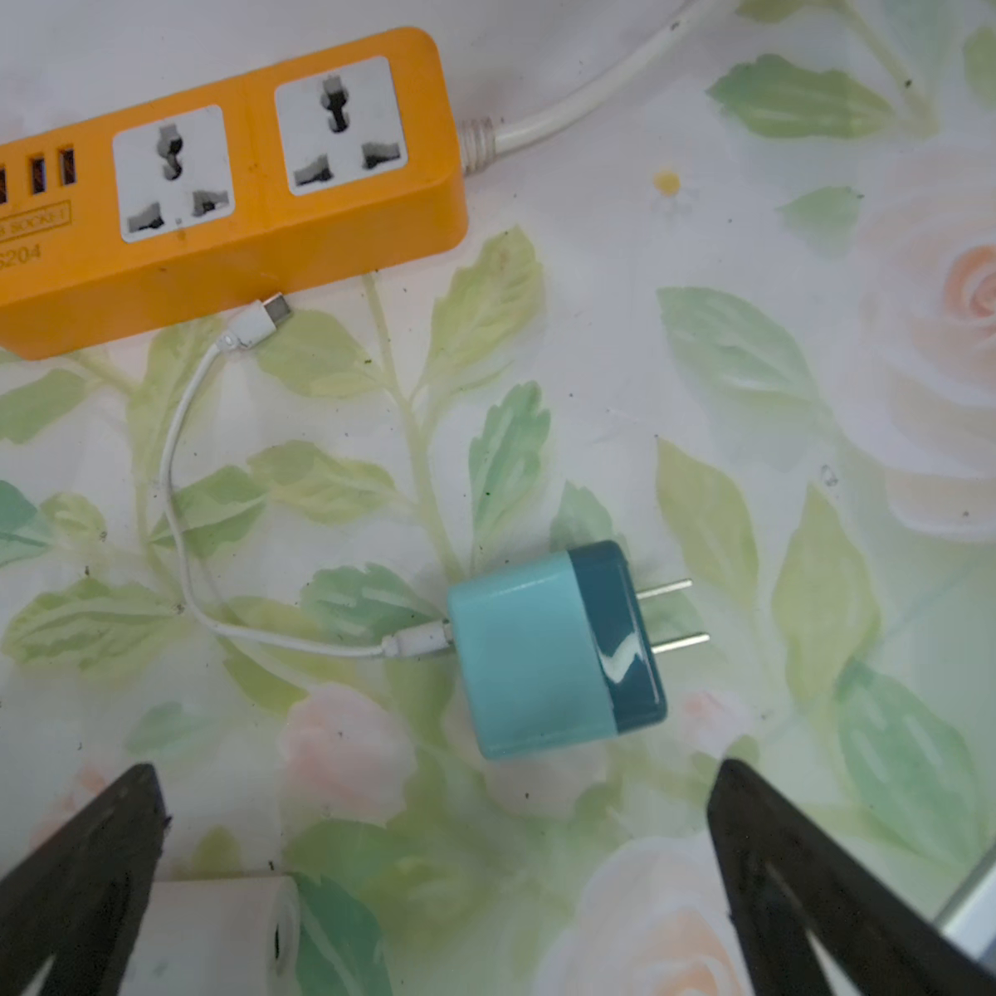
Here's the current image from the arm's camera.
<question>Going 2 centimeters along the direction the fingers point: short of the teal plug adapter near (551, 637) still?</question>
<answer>Yes</answer>
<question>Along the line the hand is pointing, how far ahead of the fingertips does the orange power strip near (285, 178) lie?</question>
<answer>Around 112 millimeters</answer>
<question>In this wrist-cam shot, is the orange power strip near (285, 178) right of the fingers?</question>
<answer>No</answer>
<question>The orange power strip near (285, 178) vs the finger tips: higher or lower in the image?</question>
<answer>Higher</answer>
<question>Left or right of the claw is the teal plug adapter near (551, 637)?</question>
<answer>Right</answer>
